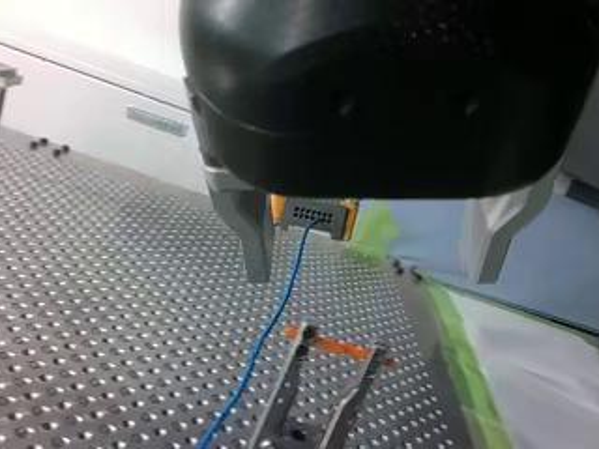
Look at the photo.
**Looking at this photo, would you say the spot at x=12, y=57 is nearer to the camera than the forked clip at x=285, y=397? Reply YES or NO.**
NO

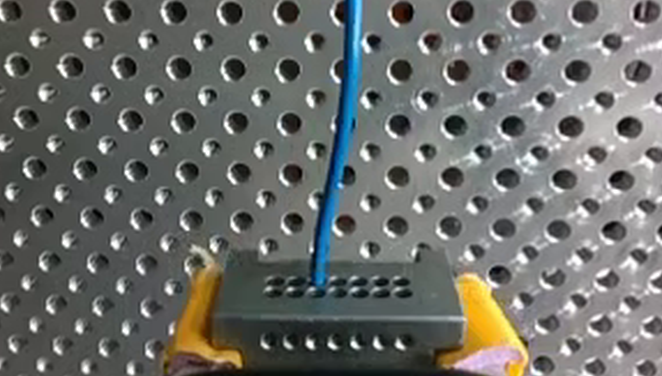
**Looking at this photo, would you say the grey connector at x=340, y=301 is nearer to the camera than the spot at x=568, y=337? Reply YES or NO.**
YES

